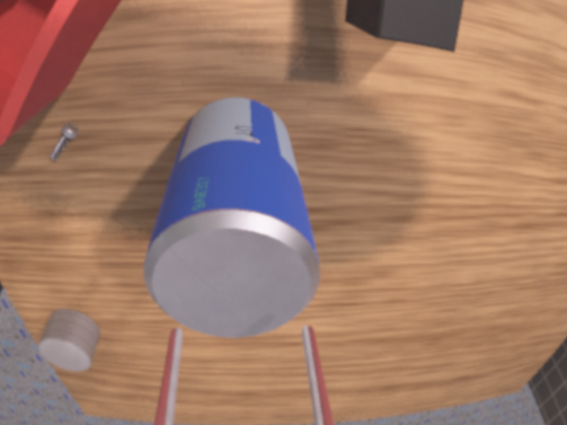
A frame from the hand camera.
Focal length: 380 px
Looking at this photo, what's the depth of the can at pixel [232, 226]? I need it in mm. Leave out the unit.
119
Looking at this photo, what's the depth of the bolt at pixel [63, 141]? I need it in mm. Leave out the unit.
209
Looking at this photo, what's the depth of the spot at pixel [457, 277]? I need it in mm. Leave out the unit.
326
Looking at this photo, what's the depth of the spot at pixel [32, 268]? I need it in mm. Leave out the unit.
279
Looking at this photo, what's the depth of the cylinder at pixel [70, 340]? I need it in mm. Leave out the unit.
287
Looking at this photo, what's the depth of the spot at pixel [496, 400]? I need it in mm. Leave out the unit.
2199
